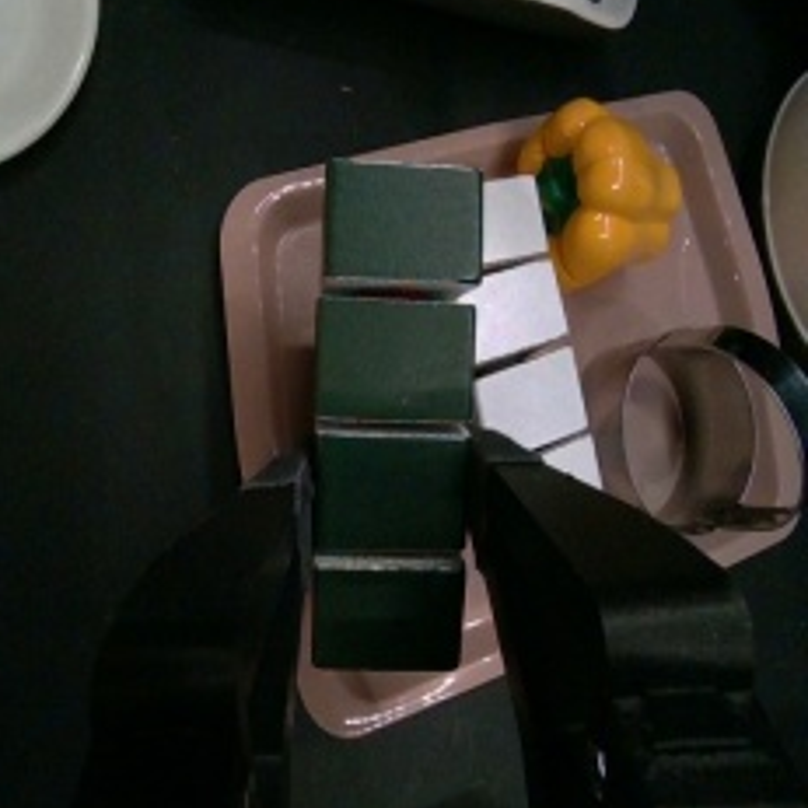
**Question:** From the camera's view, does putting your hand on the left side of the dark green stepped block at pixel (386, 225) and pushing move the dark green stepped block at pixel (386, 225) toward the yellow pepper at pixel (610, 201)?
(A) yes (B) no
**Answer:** A

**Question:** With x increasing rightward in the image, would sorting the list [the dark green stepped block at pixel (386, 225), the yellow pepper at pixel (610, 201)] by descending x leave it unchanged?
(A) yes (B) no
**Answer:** B

